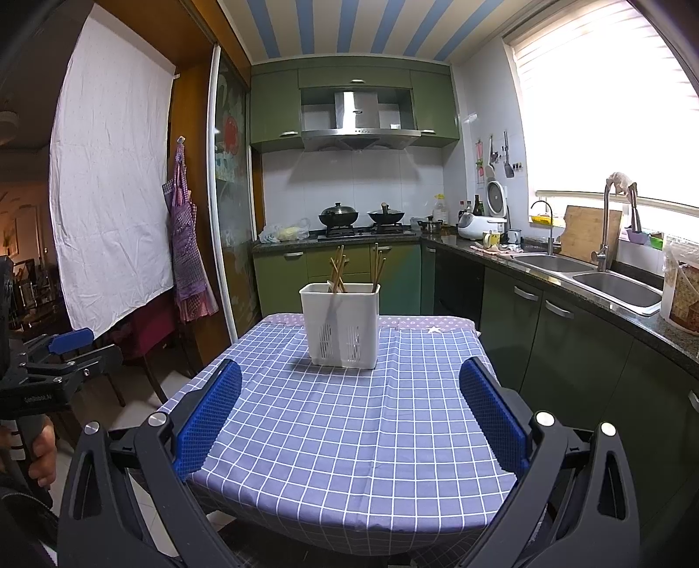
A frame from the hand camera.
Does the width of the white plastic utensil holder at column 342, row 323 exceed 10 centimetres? Yes
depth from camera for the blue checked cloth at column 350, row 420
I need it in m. 0.378
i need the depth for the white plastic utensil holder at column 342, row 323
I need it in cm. 49.1
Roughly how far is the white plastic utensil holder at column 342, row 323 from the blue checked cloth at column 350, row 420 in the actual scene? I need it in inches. 7.0
